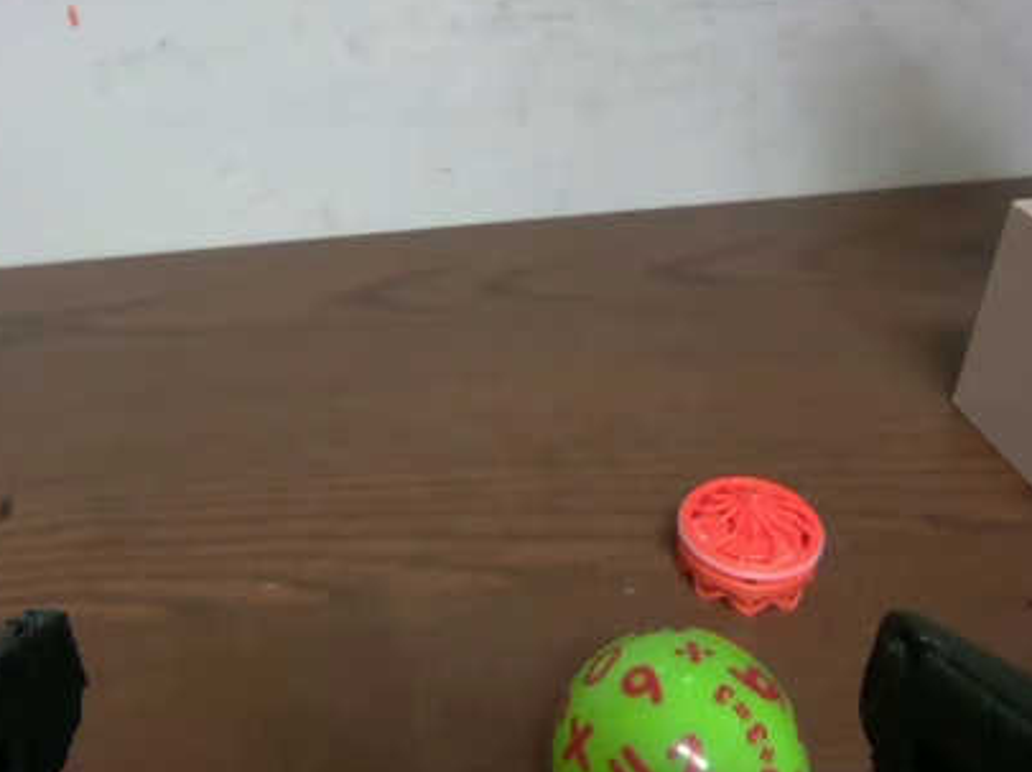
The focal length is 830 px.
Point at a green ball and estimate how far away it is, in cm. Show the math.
Pixel: (673, 735)
Edges: (556, 724), (796, 724)
Apparent span = 796 - 556 = 240 px
Real span ≈ 6.0 cm
Depth = focal length · real span / apparent span = 830 · 6.0 / 240 = 20.8 cm
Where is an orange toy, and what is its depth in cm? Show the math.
Pixel: (747, 526)
Edges: (679, 519), (813, 567)
Apparent span = √((813 - 679)² + (567 - 519)²) = 142 px
Real span ≈ 4.9 cm
Depth = focal length · real span / apparent span = 830 · 4.9 / 142 = 28.6 cm
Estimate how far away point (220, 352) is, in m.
0.48
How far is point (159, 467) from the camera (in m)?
0.40
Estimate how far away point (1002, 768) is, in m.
0.07
